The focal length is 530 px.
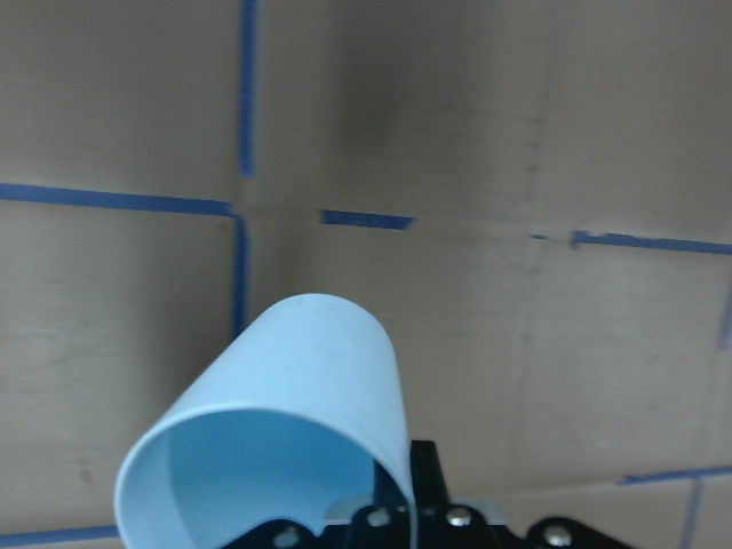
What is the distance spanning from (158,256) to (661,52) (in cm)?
44.2

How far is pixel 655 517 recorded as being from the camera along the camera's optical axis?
0.559 metres

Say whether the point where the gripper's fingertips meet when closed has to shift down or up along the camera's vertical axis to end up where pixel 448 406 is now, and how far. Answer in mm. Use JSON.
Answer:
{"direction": "down", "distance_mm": 55}

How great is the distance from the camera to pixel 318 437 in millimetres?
196

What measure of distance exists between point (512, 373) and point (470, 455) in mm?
82

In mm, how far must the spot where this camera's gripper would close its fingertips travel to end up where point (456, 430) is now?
314

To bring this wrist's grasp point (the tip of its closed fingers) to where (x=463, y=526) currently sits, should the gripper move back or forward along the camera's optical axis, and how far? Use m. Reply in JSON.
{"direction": "back", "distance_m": 0.051}

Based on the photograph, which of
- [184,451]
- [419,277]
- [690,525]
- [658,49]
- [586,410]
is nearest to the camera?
[184,451]

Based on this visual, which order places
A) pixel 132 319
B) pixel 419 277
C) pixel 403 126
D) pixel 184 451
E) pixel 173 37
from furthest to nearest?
pixel 419 277 > pixel 403 126 > pixel 132 319 > pixel 173 37 > pixel 184 451

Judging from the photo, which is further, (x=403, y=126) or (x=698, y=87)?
(x=698, y=87)

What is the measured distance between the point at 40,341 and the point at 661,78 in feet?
1.726

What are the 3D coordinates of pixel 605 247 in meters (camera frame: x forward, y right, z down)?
(0.472, 0.209, -0.024)

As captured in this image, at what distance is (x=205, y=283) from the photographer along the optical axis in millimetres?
369

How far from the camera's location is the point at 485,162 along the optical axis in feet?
1.374

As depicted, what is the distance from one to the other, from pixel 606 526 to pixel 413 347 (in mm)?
307

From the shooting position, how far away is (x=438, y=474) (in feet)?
0.444

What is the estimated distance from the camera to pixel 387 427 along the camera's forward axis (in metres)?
0.141

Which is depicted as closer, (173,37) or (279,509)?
(279,509)

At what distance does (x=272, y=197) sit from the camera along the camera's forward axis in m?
0.372

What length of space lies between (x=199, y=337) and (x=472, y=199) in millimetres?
233

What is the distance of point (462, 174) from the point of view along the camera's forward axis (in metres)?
0.414

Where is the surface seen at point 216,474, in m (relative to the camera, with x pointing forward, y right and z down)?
(0.174, -0.051, 0.066)

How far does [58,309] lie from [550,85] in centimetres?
39.7

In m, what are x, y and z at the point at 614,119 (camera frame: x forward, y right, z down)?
(0.449, 0.207, -0.131)

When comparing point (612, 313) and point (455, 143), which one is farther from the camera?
point (612, 313)

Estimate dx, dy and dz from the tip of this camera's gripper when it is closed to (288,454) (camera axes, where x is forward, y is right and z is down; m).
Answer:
(0.030, -0.041, 0.006)

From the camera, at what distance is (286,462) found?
0.188 m
